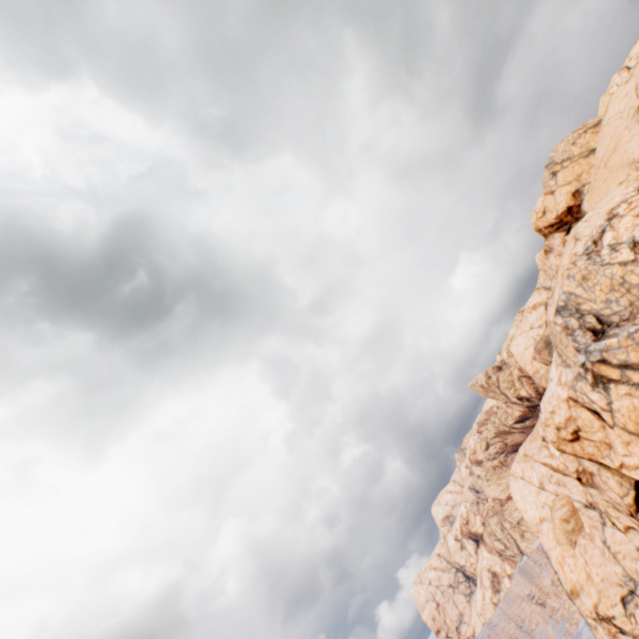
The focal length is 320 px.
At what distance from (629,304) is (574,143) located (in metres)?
31.8

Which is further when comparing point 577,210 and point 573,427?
point 577,210

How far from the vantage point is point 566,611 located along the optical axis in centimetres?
6259

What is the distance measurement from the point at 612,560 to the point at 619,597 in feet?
13.4

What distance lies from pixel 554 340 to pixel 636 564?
2607 cm

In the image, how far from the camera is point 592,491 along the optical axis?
29375 millimetres

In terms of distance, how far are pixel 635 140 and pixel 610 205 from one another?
32.0ft

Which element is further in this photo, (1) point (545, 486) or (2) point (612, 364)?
(1) point (545, 486)

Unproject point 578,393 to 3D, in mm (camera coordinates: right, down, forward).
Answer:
(19577, 5620, 24141)

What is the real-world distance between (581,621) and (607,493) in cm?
5084

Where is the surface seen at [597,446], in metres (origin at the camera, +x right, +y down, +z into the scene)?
(21.59, 9.89, 24.81)

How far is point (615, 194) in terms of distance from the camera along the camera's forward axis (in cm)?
2325

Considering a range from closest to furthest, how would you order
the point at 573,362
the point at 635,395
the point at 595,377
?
1. the point at 635,395
2. the point at 595,377
3. the point at 573,362

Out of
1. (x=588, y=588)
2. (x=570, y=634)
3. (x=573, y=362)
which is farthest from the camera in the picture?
(x=570, y=634)

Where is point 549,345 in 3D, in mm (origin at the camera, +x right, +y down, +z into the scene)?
(26809, 3082, 37219)

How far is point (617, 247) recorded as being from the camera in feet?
68.7

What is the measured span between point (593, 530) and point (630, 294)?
1299 inches

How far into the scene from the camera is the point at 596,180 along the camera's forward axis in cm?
3219

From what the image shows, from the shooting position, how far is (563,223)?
41.6 meters

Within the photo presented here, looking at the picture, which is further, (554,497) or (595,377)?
(554,497)

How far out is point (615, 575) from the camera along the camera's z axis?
35.2 m

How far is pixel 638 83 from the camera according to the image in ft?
81.5

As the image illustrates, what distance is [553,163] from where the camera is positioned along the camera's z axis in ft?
139
